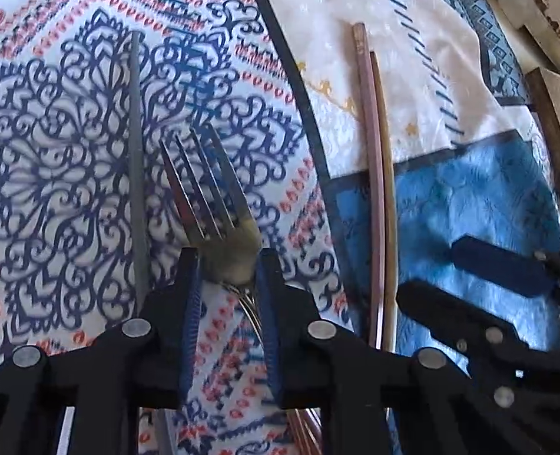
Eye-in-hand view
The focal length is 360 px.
**Question:** How far off is the spot at x=125, y=193 from whoever took this picture? [mm] Leave out the unit.
**Answer:** 122

**Question:** Would you say the spot at x=529, y=251 lies more than 100 millimeters from where the camera is?
**Answer:** Yes

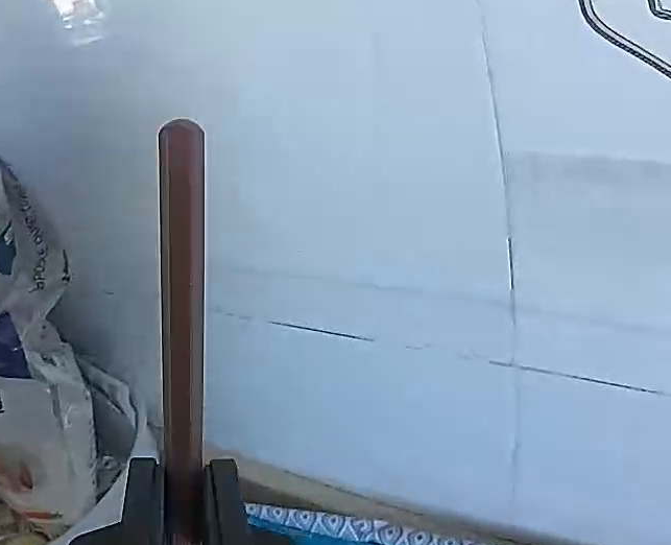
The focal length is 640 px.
**Question:** How far off is the spot at x=226, y=528 from whoever took this picture? [mm] Leave out the unit.
**Answer:** 93

**Question:** Would you say the spot at x=153, y=516 lies more than 48 millimeters from where the camera is?
**Answer:** Yes

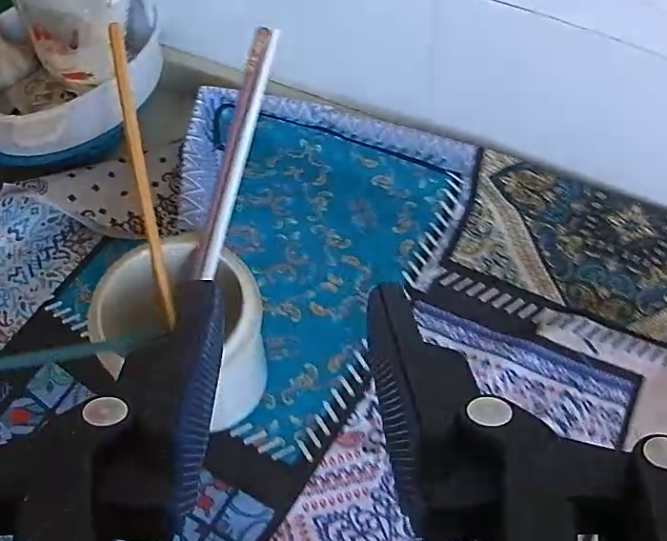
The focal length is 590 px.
**Question:** How far off is the spot at x=610, y=471 from whoever took this picture? [mm] Leave out the unit.
**Answer:** 76

**Question:** Would you say the spot at x=366, y=503 lies more than 200 millimeters from where the camera is?
**Answer:** Yes

